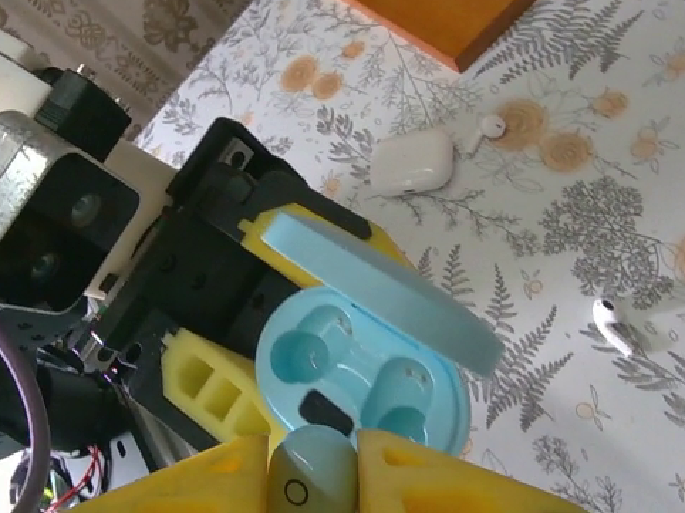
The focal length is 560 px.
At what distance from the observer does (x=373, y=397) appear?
0.14 meters

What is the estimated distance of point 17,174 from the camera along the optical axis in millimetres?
118

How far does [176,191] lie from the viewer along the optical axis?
18.5 centimetres

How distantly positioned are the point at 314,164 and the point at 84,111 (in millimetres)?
326

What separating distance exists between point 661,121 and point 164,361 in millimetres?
317

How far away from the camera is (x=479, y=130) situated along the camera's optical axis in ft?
1.28

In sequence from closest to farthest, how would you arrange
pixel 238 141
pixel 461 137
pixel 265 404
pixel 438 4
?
pixel 265 404 → pixel 238 141 → pixel 461 137 → pixel 438 4

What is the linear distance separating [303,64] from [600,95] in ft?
0.86

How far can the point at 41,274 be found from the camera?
13.3 centimetres

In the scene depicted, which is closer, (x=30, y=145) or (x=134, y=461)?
(x=30, y=145)

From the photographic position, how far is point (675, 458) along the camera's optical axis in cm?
27.2

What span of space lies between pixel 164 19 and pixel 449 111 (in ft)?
1.30

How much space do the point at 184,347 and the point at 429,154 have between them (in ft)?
0.87

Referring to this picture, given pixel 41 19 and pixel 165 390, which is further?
pixel 41 19

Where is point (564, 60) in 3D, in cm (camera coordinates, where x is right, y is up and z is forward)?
(15.0, 13.3, 38.2)

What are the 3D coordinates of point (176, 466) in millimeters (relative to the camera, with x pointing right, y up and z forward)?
(-23, -30, 77)

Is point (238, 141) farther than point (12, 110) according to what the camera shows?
Yes

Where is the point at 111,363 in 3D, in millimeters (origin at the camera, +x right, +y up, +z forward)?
(-77, -36, 181)

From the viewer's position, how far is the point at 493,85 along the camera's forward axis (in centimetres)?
40.2

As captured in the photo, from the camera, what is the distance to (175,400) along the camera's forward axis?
0.16m

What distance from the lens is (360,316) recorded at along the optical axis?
0.14 metres

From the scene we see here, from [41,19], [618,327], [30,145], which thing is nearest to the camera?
[30,145]

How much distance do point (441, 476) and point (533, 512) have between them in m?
0.01
